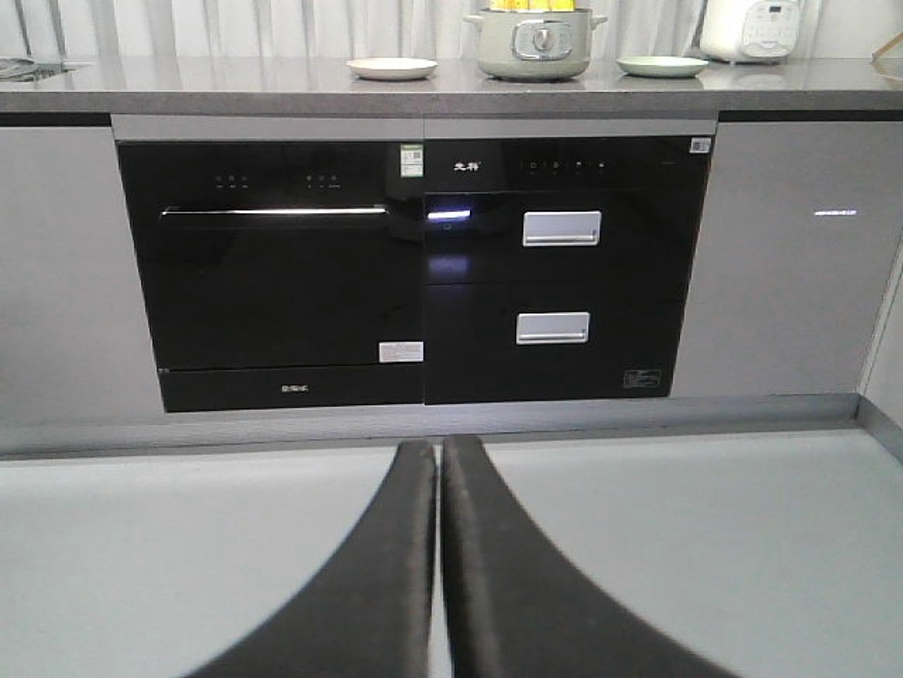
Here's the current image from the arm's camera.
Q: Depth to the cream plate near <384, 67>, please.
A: 1.55 metres
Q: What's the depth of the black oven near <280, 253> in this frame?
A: 1.44 metres
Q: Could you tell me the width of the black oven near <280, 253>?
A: 0.57 metres
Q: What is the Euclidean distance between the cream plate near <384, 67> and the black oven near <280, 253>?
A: 0.48 metres
